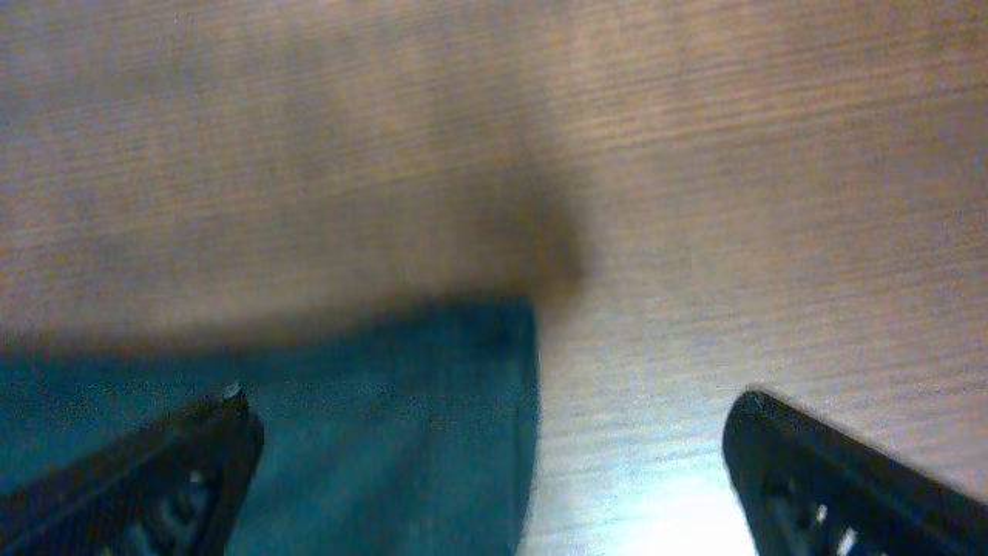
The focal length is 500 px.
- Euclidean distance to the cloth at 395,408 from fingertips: 51 millimetres
